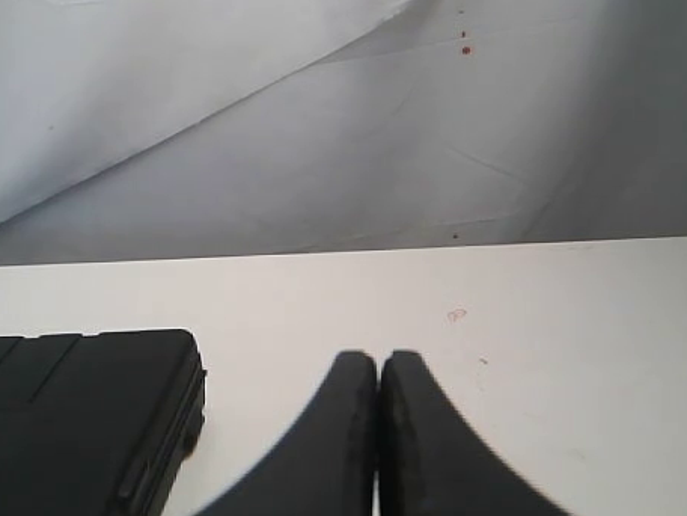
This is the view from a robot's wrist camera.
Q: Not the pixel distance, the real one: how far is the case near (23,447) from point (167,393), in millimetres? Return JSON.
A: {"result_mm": 77}
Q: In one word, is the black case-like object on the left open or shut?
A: Shut
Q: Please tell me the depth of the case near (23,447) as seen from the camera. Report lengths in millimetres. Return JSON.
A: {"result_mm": 386}
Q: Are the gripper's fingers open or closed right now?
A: Closed, or very nearly
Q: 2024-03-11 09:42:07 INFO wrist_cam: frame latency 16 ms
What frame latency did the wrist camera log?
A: 16 ms
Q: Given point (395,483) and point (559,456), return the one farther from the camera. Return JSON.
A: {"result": "point (559,456)"}
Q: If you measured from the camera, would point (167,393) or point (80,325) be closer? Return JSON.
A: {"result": "point (167,393)"}
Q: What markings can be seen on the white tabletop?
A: There are a few small, faint reddish marks on its right side.
